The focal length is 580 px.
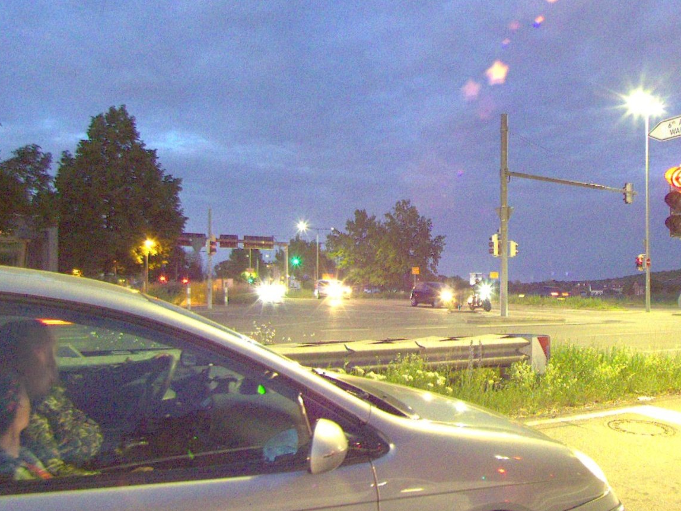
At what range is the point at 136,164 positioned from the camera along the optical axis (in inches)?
1656

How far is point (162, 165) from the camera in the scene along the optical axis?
140ft

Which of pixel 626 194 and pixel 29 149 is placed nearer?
pixel 626 194

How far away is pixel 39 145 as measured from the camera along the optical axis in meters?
32.6

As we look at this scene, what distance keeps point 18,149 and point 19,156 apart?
43 cm

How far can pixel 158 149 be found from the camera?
44.7m

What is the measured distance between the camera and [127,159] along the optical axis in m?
42.2

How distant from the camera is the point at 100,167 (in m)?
41.4

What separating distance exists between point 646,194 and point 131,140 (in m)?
34.1

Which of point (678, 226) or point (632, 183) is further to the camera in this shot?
point (632, 183)

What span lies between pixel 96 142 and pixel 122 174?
2528mm

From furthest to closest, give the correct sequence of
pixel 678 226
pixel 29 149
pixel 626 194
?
pixel 29 149 → pixel 626 194 → pixel 678 226

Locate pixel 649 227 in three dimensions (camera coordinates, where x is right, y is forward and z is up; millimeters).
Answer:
(17350, 31161, 1546)

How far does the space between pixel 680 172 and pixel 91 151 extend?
3967 centimetres

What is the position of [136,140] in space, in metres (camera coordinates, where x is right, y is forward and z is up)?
(-14.78, 45.29, 7.99)

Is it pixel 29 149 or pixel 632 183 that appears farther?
pixel 29 149

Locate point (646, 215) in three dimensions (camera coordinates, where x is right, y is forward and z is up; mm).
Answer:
(17105, 31087, 2184)

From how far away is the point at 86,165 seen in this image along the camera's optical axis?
41522 mm

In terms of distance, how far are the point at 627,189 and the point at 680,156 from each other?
1993cm

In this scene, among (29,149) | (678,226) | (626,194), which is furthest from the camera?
(29,149)

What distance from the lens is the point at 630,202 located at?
89.4 feet

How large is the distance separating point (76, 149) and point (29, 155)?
9.71m

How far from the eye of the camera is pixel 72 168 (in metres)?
41.1
